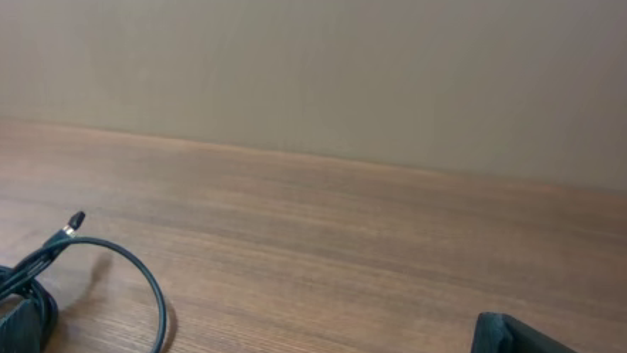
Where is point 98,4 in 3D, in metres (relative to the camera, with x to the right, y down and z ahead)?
(-0.317, -0.254, 0.641)

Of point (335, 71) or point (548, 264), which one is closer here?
point (548, 264)

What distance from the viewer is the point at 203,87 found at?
2.162ft

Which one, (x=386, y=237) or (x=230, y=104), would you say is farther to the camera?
(x=230, y=104)

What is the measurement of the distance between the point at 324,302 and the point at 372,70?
32.4 cm

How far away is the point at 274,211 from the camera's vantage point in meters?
0.51

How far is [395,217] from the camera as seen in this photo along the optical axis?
51.0cm

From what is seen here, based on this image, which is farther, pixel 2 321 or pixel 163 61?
pixel 163 61

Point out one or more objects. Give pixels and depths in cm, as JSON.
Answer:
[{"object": "plain wall", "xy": [308, 27], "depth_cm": 58.7}]

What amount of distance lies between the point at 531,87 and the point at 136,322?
1.614 feet

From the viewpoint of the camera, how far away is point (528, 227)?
1.646 ft

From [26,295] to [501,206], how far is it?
0.48 m

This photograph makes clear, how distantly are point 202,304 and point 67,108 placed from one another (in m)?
0.54

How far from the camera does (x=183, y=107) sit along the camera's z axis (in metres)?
0.68

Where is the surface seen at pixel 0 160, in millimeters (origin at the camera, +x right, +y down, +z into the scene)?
(-448, -22, 611)

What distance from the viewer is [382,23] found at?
1.855 ft

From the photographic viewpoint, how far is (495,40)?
1.790 feet

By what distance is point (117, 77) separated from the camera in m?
0.69
